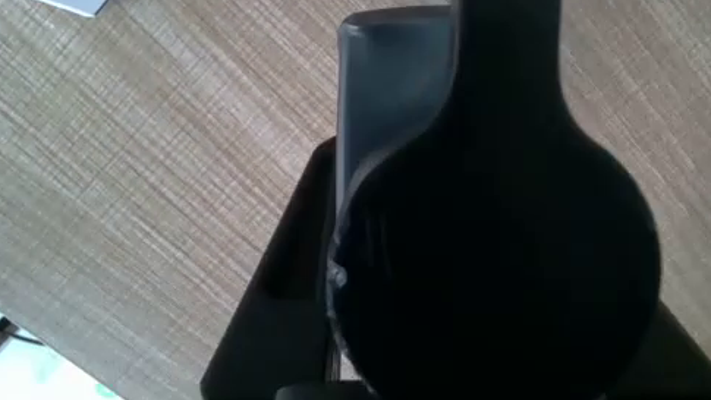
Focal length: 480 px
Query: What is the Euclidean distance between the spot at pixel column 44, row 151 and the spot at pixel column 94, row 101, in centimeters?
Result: 2.6 centimeters.
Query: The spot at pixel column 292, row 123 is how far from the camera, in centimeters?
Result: 16.9 centimeters.
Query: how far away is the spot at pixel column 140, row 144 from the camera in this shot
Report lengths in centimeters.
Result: 17.1 centimeters.
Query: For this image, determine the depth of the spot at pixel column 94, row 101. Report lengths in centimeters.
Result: 16.7 centimeters.
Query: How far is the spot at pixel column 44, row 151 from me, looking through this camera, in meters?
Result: 0.171 meters.
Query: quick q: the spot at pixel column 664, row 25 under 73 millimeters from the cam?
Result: No.
